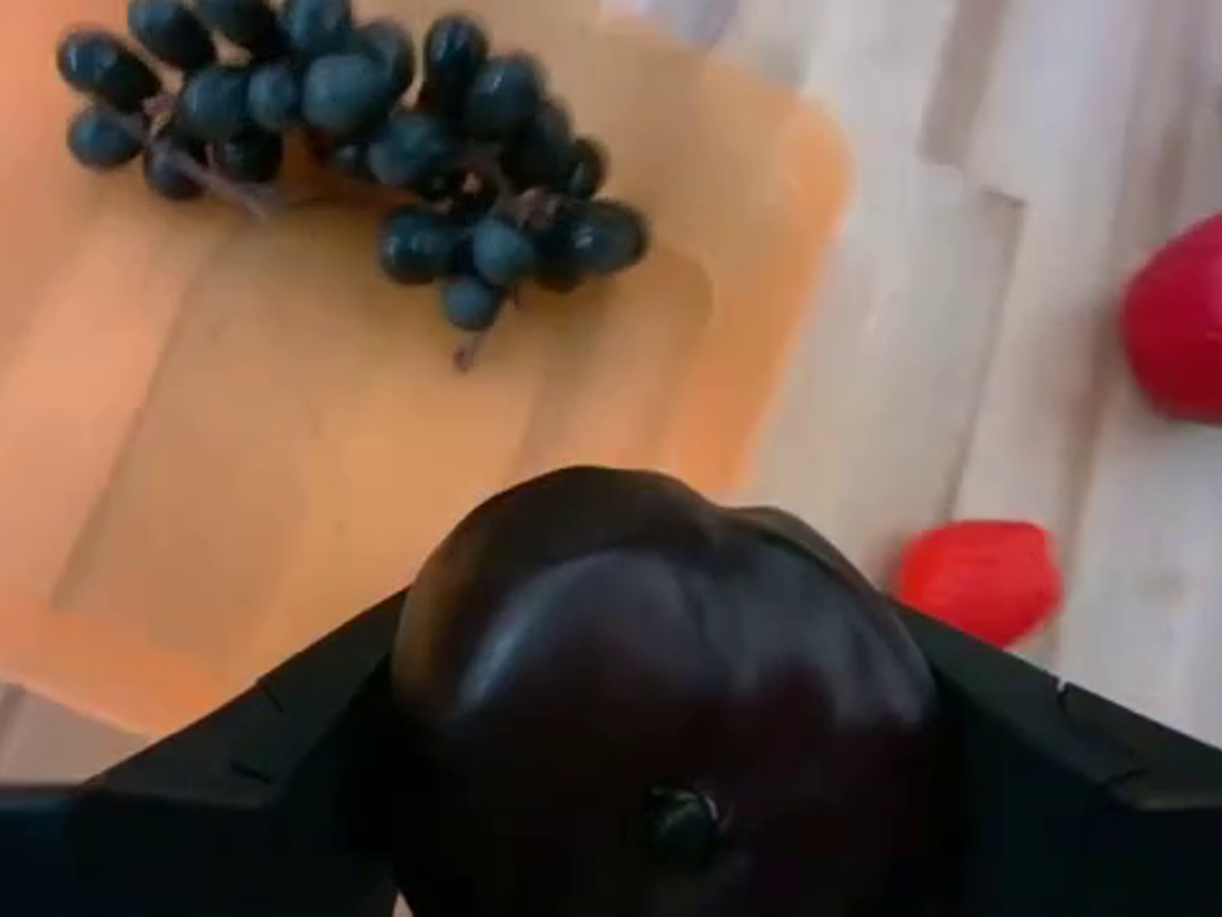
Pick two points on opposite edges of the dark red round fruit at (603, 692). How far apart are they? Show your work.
True size ≈ 4.9 cm
Endpoints: (395, 692), (935, 692)
Size in pixels = 935 - 395 = 540 px
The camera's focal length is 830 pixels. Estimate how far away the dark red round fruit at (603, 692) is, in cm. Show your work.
Depth = focal length * true size / size in pixels = 830 * 4.9 / 540 = 7.5 cm
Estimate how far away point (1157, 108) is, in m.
0.303
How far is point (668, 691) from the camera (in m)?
0.069
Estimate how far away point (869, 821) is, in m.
0.070
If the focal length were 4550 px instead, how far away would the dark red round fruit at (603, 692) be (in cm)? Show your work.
Depth = focal length * true size / size in pixels = 4550 * 4.9 / 540 = 41.3 cm
